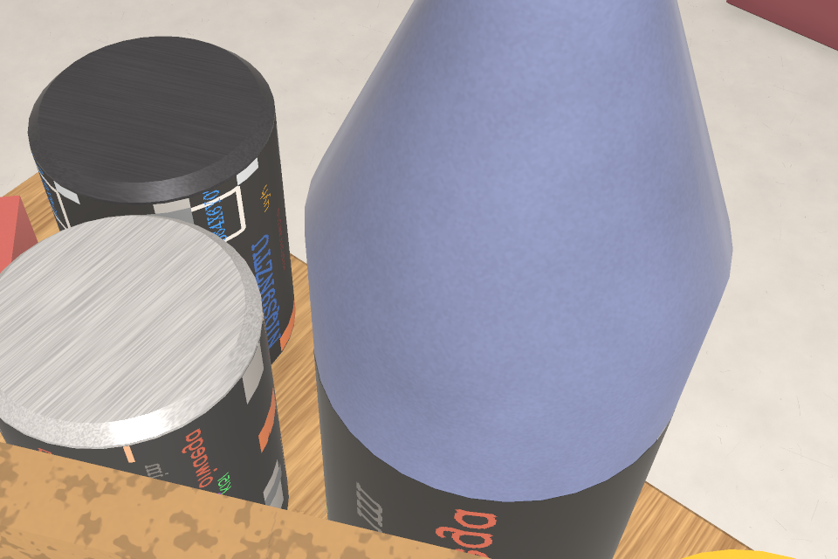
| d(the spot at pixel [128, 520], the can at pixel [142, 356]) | 0.150 m |
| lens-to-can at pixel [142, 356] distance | 0.253 m |
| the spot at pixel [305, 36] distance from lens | 1.477 m |
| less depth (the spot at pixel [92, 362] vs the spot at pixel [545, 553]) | the spot at pixel [545, 553] |
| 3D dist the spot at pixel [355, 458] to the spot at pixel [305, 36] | 1.341 m |
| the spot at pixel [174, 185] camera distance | 0.292 m |
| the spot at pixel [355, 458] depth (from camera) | 0.201 m |
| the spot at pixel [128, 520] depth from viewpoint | 0.108 m |
